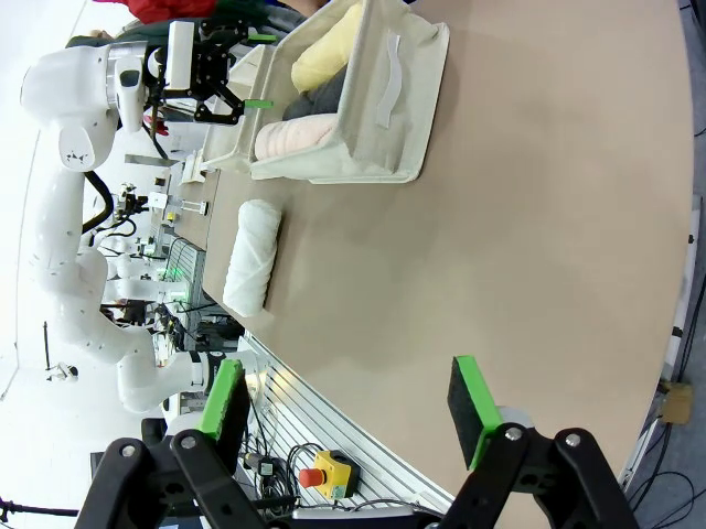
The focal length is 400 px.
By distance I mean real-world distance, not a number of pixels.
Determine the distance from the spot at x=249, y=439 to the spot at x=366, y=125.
101.2 centimetres
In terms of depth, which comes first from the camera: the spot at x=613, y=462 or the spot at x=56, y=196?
the spot at x=613, y=462
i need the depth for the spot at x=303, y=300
63.9 centimetres
